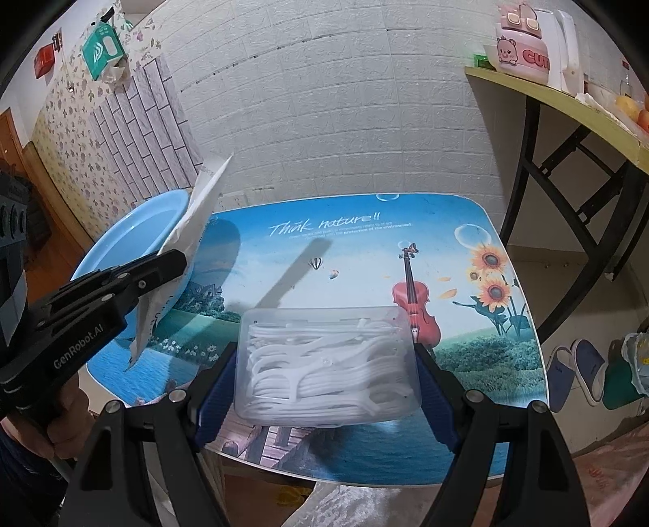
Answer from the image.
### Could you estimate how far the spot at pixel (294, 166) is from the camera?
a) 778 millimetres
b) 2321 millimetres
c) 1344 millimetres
a

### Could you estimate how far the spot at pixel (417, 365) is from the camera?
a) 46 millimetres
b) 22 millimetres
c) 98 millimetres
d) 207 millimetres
c

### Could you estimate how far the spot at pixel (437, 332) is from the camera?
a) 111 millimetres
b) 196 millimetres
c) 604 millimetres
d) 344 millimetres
b

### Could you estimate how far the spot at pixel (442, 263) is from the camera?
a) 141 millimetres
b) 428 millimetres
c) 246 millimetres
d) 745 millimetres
c

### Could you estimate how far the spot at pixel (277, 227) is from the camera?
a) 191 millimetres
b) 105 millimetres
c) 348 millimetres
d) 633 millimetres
c

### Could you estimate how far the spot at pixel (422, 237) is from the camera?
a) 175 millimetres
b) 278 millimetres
b

